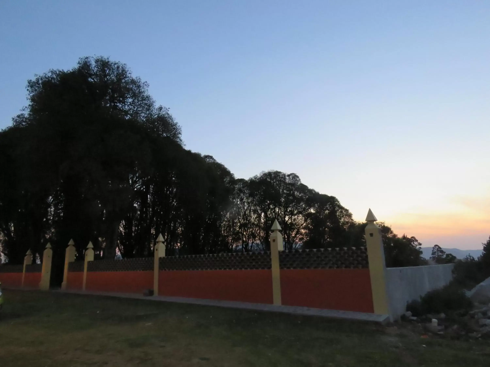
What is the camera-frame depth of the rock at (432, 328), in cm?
652.7
